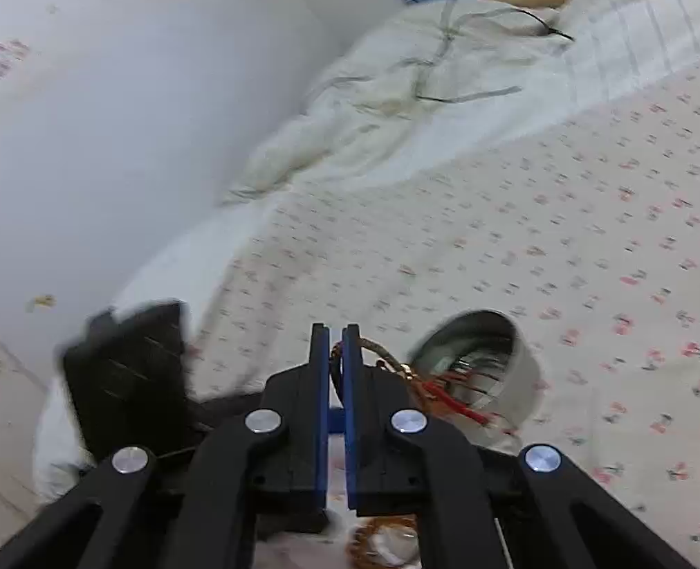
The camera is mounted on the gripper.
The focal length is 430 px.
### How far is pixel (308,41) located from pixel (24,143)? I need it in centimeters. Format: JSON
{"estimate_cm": 87.1}

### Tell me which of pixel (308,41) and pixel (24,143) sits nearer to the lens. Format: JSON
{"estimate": "pixel (24,143)"}

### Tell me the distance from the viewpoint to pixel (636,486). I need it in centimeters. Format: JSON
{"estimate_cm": 17.8}

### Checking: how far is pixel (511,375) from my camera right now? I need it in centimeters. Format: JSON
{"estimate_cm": 26.0}

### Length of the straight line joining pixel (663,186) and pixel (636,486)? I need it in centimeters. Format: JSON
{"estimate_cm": 26.2}

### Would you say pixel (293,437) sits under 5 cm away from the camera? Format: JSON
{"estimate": false}

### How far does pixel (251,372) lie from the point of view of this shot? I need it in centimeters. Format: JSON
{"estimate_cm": 56.5}

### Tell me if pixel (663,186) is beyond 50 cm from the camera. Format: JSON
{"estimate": false}

